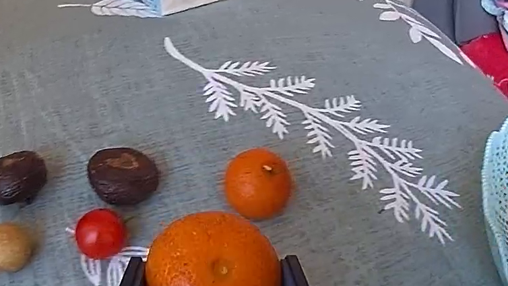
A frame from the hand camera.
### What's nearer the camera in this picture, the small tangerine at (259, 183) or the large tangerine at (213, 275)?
The large tangerine, by the look of it.

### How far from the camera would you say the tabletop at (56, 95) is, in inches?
Roughly 11.7in from the viewpoint.

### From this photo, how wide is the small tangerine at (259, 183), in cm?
Something like 3.9cm.

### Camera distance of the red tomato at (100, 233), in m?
0.202m, roughly.

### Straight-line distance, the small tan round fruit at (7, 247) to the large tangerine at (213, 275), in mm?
I get 134mm.

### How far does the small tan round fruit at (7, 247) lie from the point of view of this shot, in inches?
I'd estimate 7.5in.

